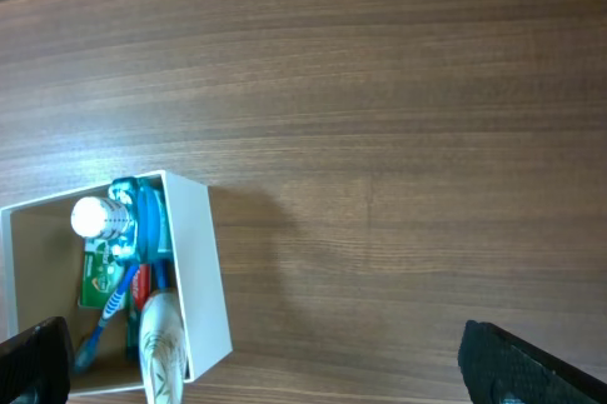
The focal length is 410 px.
Left of the end effector or right of it, where's the toothbrush at 86,352?
Easy: left.

How far above or below the gripper's pointing line does the toothbrush at 86,352 sit in the in-hand camera?
A correction of 11.0 inches down.

Along the gripper's axis, how far is the toothbrush at 86,352 ahead of the jaws?
Roughly 10.3 inches.

